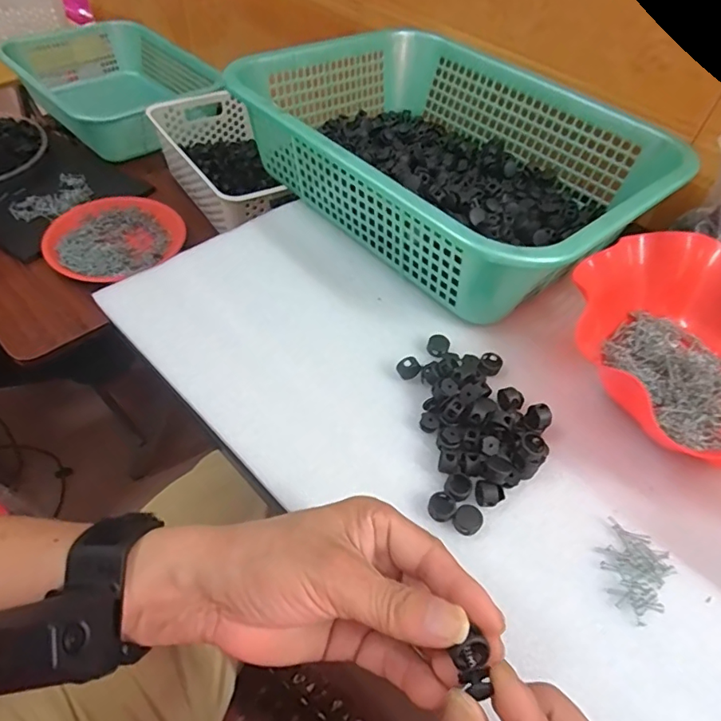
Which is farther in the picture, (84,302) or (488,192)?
(84,302)

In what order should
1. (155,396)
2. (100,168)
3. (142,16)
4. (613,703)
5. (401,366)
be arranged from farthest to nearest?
(142,16), (155,396), (100,168), (401,366), (613,703)

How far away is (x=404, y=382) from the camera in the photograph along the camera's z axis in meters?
0.388

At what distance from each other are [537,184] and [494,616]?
1.585ft

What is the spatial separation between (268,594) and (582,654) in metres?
0.183

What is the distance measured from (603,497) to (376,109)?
53.1 centimetres

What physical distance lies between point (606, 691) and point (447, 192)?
0.371 m

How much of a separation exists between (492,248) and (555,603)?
8.71 inches

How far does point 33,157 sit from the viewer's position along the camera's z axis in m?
0.849

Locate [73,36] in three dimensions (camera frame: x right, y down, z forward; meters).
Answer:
(-0.617, -0.697, 1.090)

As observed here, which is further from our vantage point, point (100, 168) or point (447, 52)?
point (100, 168)

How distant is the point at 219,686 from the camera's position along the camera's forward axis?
0.426 metres

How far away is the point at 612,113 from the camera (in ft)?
1.681

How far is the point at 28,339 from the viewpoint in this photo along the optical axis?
0.654m

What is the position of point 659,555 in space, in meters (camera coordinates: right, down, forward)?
(0.185, 0.121, 0.314)

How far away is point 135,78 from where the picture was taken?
114.4 centimetres

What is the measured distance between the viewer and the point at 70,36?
1.085 metres

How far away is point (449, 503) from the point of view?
1.059 ft

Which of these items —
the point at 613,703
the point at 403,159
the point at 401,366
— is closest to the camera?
the point at 613,703

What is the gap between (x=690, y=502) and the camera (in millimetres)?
345

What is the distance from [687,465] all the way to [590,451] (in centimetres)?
6.9

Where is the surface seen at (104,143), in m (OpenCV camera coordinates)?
(-0.448, -0.378, 0.886)

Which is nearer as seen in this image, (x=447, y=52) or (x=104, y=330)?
(x=447, y=52)
